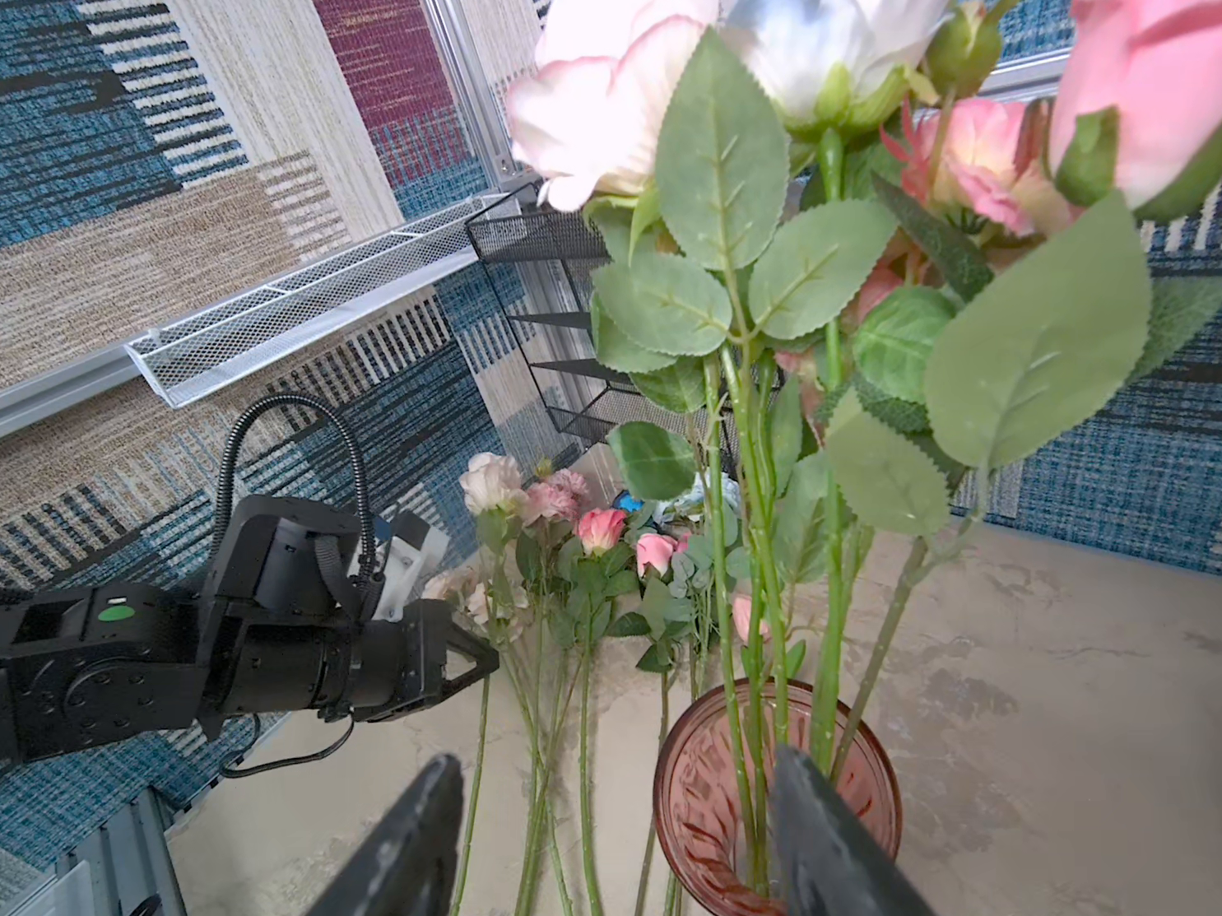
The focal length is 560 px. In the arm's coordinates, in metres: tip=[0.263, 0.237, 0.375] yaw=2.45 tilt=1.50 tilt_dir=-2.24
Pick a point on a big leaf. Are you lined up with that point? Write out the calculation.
Big leaf: pixel (1035, 355)
Where the gripper would land if it went straight down: below the image
Error right in the image ≈ 0.117 m
Error up in the image ≈ 0.085 m
Image right, in the arm's axes = (cos(yaw), sin(yaw)) = (cos(2.45), sin(2.45)) = (-0.770, 0.638)
Image up, in the arm's axes = (-sin(yaw), cos(yaw)) = (-0.638, -0.770)
Move = error right · image right + error up · image up = 0.117 · (-0.770, 0.638) + 0.085 · (-0.638, -0.770) = (-0.144, 0.009) m
Target = tip + move = (0.263, 0.237) + (-0.144, 0.009) = (0.119, 0.246) m
Length of the move = √((-0.144)² + 0.009²) = 0.144 m
Lined up (within 0.02 m)? 0.144 ≥ 0.02, so no
